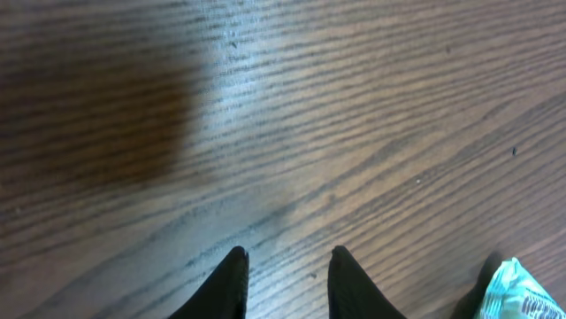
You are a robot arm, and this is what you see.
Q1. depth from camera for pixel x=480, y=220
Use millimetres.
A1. ~182 millimetres

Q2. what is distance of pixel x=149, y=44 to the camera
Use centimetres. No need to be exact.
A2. ~9 centimetres

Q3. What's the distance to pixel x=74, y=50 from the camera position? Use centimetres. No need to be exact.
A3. ~9 centimetres

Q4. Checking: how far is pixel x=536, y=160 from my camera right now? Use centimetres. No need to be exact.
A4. ~19 centimetres

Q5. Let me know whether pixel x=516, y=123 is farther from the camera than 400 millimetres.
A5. no

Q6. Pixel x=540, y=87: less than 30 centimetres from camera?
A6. yes

